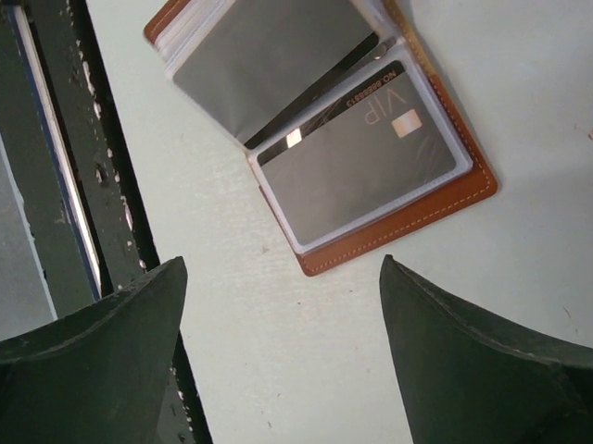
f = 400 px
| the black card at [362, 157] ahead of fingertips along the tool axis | 6.6 centimetres. |
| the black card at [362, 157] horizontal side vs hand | Right. |
